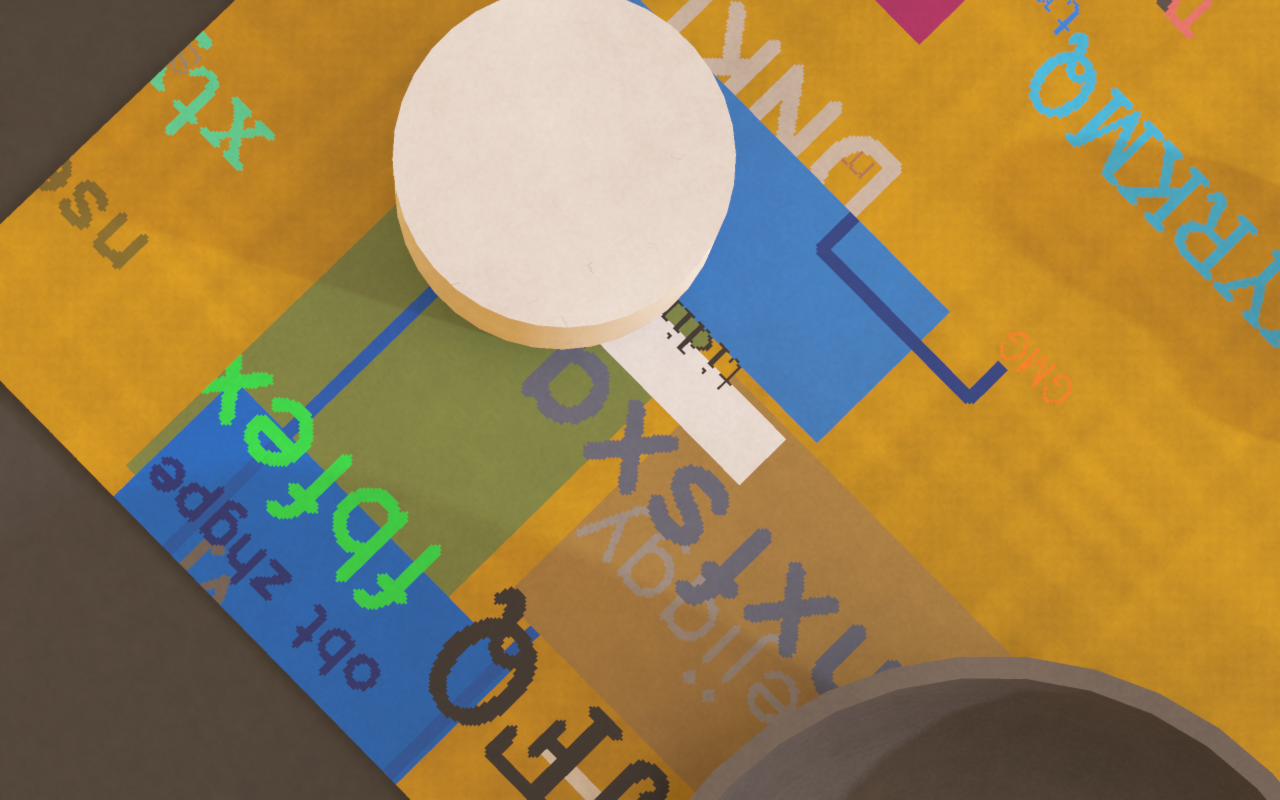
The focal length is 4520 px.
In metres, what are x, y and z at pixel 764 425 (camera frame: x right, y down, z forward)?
(0.018, 0.004, 0.664)

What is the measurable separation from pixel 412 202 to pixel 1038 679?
4.35 inches

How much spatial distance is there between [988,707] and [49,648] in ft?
0.45

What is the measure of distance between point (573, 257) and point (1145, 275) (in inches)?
3.53

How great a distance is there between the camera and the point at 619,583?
661 mm

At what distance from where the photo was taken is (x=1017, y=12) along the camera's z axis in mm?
672

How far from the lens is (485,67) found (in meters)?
0.64

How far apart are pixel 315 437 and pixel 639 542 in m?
0.05

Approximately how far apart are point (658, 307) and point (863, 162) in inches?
1.64

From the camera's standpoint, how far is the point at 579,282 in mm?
637

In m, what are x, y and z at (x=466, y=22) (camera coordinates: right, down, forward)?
(-0.025, -0.054, 0.640)

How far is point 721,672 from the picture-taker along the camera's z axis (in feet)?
2.17

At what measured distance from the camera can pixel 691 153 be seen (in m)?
0.64

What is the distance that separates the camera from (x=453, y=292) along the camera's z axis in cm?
64.3

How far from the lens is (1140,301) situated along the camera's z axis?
668 millimetres

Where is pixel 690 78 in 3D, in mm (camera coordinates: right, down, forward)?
(7, -46, 641)

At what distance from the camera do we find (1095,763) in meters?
0.64
